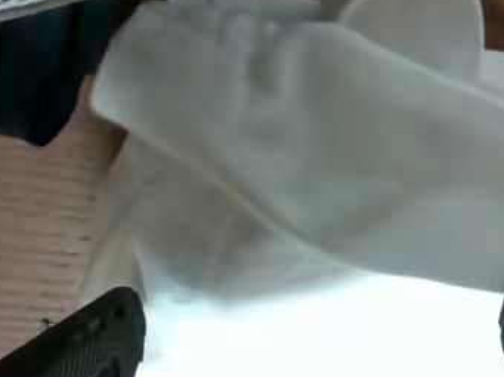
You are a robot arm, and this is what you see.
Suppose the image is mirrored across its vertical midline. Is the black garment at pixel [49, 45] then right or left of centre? Right
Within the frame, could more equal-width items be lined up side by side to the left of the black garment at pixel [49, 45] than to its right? No
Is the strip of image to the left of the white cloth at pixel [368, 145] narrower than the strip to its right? No
